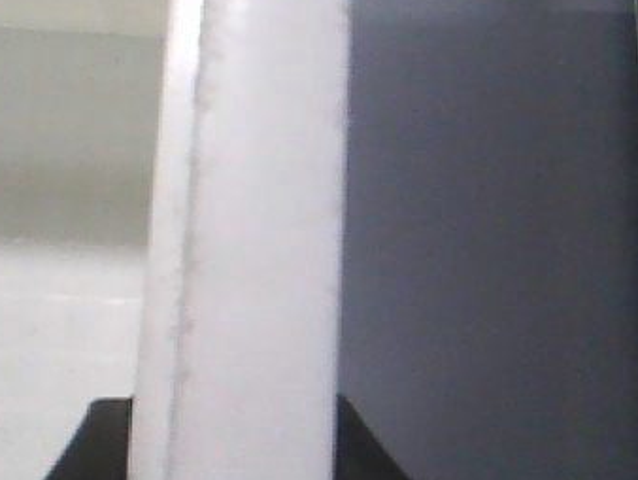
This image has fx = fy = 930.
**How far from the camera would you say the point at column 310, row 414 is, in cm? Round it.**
roughly 8 cm

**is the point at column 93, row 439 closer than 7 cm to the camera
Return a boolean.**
false

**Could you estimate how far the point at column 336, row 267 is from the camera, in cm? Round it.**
roughly 9 cm

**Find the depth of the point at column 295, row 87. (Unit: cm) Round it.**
roughly 9 cm

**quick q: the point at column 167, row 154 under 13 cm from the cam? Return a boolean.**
true

